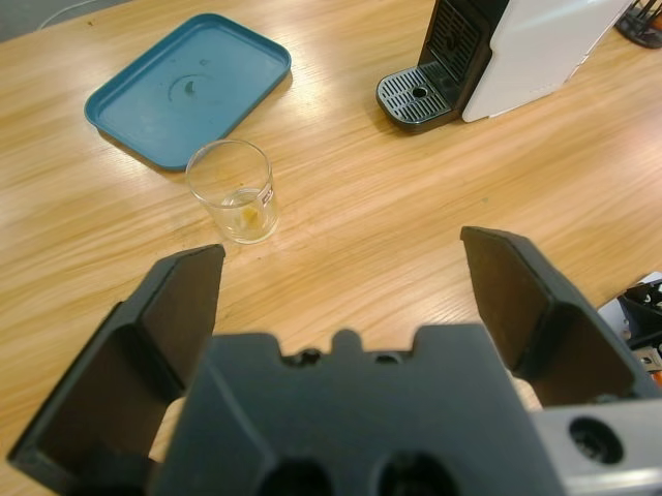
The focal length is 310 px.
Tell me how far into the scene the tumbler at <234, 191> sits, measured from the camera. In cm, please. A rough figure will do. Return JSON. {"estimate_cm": 36}
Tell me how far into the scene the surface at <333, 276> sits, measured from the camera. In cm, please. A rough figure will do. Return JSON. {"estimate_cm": 33}
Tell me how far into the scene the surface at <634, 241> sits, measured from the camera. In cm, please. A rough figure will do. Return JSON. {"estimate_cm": 37}
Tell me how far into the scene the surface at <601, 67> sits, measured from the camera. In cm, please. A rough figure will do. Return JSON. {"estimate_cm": 47}
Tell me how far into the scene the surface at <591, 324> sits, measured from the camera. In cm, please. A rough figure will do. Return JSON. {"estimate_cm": 7}
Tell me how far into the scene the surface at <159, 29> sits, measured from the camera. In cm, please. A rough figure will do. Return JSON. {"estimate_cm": 43}
